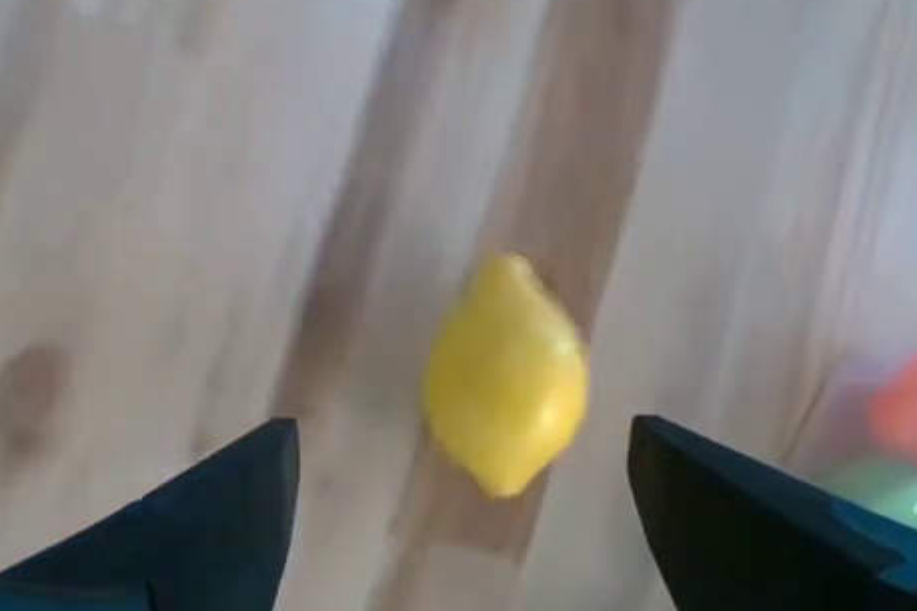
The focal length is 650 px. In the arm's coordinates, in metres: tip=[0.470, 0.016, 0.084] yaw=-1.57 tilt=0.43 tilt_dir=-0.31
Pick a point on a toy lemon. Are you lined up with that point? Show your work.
Toy lemon: pixel (505, 377)
Spot straight below the gripper: (398, 407)
Gap right in the image: about 0.024 m
Gap up in the image: about 0.010 m
Image right, in the arm's axes = (cos(yaw), sin(yaw)) = (cos(-1.57), sin(-1.57)) = (0.001, -1.000)
Image up, in the arm's axes = (-sin(yaw), cos(yaw)) = (1.000, 0.001)
Move = gap right * image right + gap up * image up = 0.024 * (0.001, -1.000) + 0.010 * (1.000, 0.001) = (0.010, -0.024) m
Goal = tip + move = (0.470, 0.016) + (0.010, -0.024) = (0.480, -0.008) m
Distance to move = sqrt(0.010^2 + (-0.024)^2) = 0.026 m
Lined up (within 0.02 m)? 0.026 >= 0.02, so no
